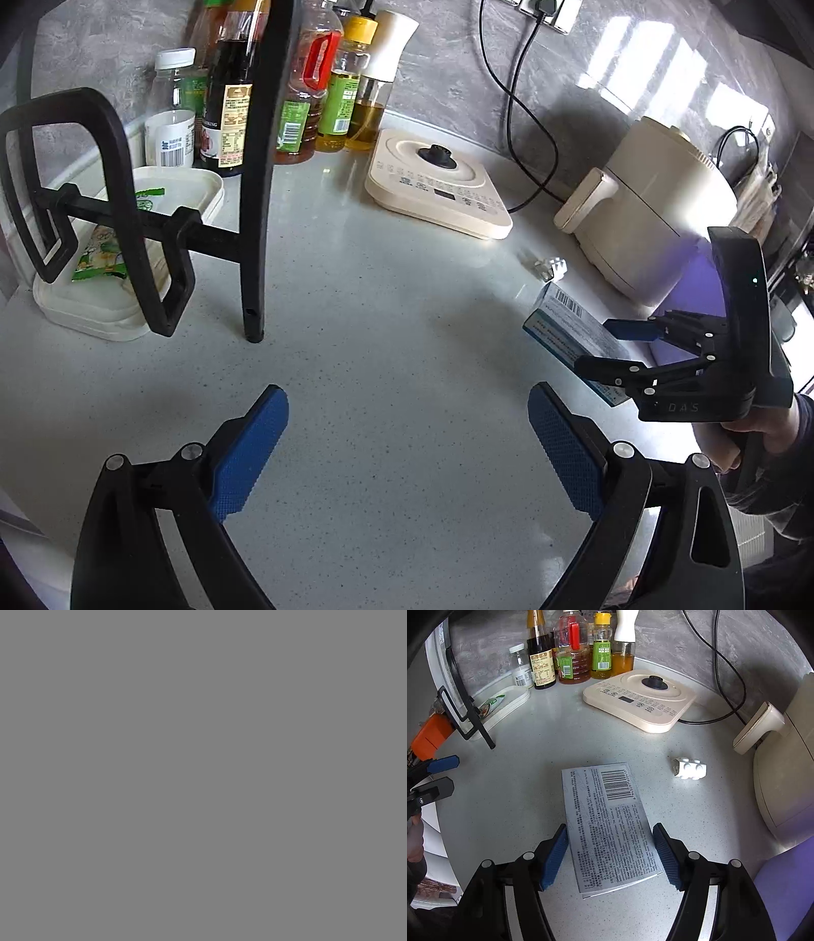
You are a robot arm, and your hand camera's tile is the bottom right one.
Q1. How wide is the flat carton @ (607, 821), for grasping purposes in mm?
A1. 62 millimetres, roughly.

Q2. Report the depth value at the flat carton @ (607, 821). Report lengths in mm.
A2. Approximately 115 millimetres.

Q3. Guess how far the cream induction cooker @ (641, 699) is from the lens. Report lengths in mm.
A3. 236 millimetres, roughly.

